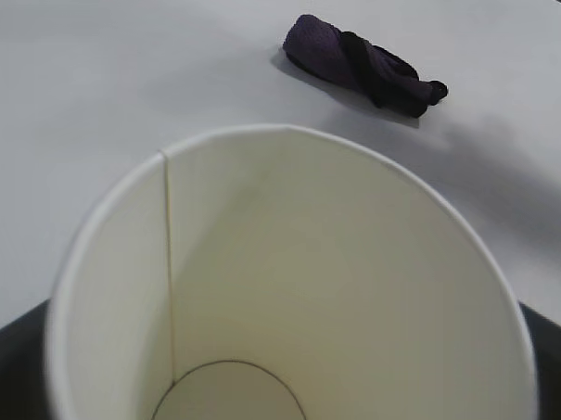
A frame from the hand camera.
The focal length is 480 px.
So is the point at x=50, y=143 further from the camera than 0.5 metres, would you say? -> No.
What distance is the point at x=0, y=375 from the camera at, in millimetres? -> It's 76 millimetres away.
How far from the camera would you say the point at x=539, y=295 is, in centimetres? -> The camera is 26.2 centimetres from the point at x=539, y=295.
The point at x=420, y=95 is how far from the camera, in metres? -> 0.309 metres or so.
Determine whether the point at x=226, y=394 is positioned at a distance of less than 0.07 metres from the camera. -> No.
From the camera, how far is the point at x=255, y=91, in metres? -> 0.315 metres, roughly.
